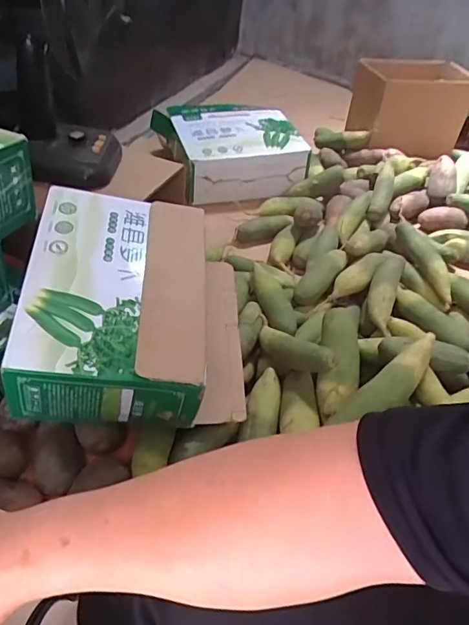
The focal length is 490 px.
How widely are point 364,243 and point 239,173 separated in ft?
1.461

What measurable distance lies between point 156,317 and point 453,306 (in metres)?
0.727

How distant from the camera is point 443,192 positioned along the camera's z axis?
4.883 ft

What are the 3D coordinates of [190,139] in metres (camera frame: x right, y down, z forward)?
(-0.126, -0.493, 1.380)

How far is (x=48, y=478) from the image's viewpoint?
2.313 feet

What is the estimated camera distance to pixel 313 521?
0.737ft

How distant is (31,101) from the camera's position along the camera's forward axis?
104.0 cm

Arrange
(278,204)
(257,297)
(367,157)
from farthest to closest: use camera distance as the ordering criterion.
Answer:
(367,157), (278,204), (257,297)

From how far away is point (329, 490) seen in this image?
0.226 metres

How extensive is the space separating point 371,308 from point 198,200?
2.079 ft

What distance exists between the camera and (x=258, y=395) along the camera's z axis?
80.3 cm

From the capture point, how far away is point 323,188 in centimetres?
138.4

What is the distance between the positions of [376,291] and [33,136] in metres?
0.840

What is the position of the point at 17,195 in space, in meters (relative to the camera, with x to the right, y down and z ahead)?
(-0.338, -0.182, 0.759)

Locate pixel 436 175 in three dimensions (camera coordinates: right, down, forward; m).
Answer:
(0.622, -0.421, 1.497)

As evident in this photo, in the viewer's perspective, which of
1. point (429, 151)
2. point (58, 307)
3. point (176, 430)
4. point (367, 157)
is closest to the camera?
point (58, 307)

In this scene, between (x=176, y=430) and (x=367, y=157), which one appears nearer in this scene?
(x=176, y=430)

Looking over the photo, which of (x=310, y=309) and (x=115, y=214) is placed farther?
(x=310, y=309)

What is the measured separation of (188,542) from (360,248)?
965 mm

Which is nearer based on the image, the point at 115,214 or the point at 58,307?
the point at 58,307

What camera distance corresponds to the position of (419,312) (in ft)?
3.275

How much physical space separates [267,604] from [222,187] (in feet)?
4.128

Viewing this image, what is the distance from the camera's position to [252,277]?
3.522 feet
